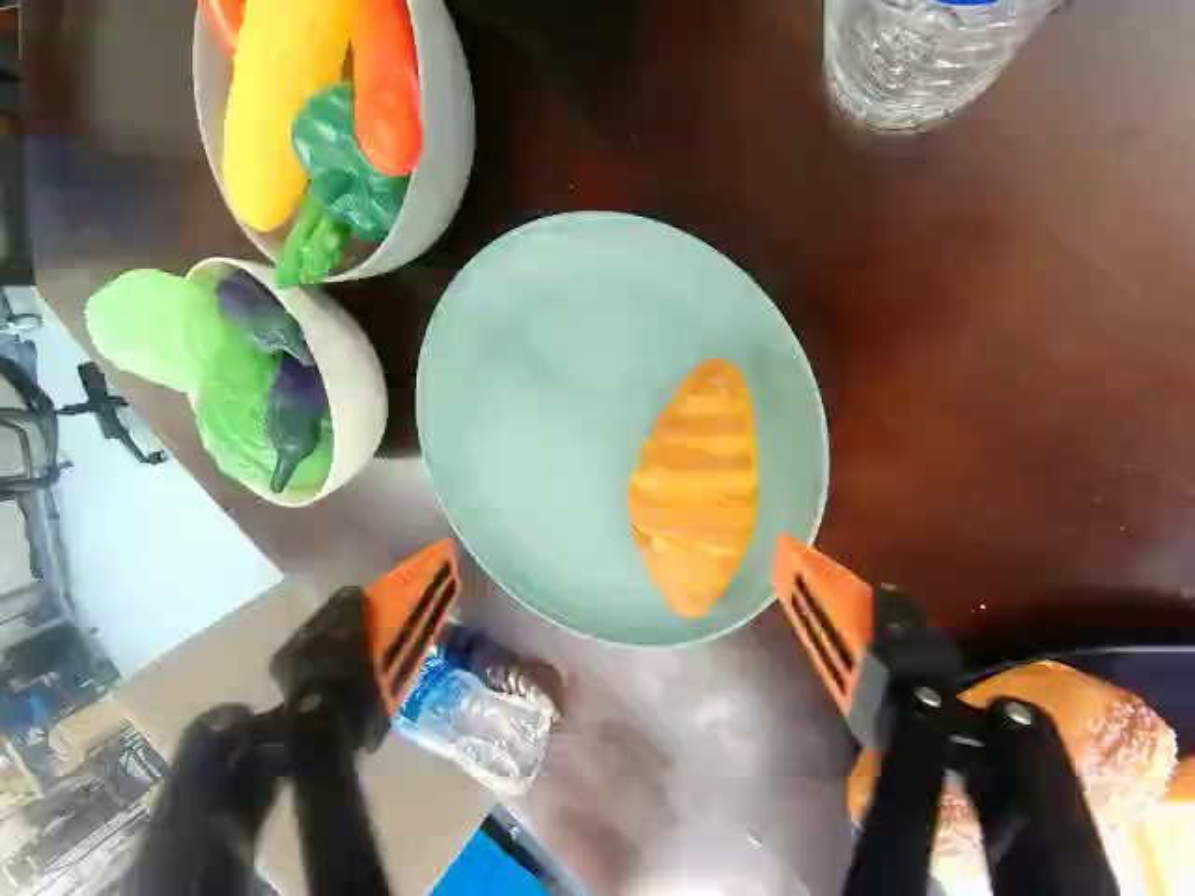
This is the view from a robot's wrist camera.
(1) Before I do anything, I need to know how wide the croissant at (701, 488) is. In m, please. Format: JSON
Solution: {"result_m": 0.063}
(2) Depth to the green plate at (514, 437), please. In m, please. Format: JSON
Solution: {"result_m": 0.289}
